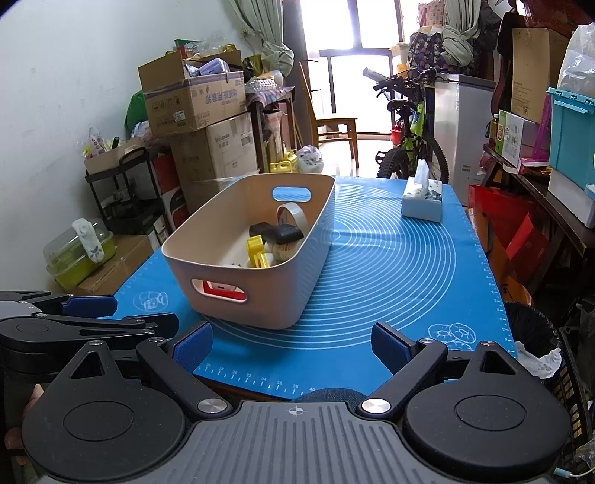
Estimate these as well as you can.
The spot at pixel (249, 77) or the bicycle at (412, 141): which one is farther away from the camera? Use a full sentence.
Between the spot at pixel (249, 77) and the bicycle at (412, 141), the object deeper in the scene is the spot at pixel (249, 77).
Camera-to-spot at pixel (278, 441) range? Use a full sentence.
The range from the camera to the spot at pixel (278, 441) is 47 millimetres.
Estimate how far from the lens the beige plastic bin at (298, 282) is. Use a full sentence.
Relative to the camera, the beige plastic bin at (298, 282) sits at a depth of 334 millimetres.
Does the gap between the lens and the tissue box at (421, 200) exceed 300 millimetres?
Yes.
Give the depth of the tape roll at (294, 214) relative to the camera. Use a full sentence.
Looking through the camera, the tape roll at (294, 214) is about 476 millimetres away.
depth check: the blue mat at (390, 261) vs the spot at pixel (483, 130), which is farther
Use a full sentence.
Comparing how far the blue mat at (390, 261) and the spot at pixel (483, 130) are from the camera, the farther is the spot at pixel (483, 130).
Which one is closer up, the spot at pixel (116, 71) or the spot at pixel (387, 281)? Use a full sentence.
Out of the spot at pixel (116, 71) and the spot at pixel (387, 281), closest to the camera is the spot at pixel (387, 281).
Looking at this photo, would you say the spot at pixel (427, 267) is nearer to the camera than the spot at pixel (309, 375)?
No.
